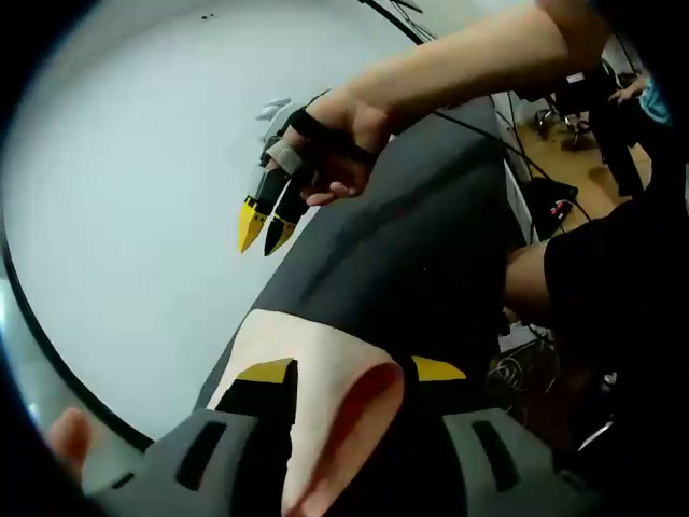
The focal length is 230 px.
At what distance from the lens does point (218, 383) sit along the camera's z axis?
0.416 meters

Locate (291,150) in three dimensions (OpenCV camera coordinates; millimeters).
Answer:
(-60, -112, 211)

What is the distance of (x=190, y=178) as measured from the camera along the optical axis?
60.9cm

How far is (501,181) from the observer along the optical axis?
0.637ft

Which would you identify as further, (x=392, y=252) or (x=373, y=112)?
(x=392, y=252)

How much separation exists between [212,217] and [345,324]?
657 mm

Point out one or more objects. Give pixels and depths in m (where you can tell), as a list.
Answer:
- dark grey counter (420, 248): 0.206 m
- towel (312, 372)

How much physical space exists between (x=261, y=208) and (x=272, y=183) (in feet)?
0.102

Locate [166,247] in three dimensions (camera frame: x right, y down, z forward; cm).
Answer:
(-57.3, -3.7, 54.4)

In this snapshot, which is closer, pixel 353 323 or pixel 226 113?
pixel 353 323

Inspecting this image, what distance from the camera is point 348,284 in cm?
25.9

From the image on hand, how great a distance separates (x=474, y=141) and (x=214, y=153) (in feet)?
2.676

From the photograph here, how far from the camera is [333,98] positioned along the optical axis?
17.9 cm

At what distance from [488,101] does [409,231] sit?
39.3cm

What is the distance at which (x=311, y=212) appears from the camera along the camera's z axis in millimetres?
858

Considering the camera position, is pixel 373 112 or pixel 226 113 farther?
pixel 226 113

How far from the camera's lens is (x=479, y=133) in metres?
0.274

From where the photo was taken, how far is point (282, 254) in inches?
30.19
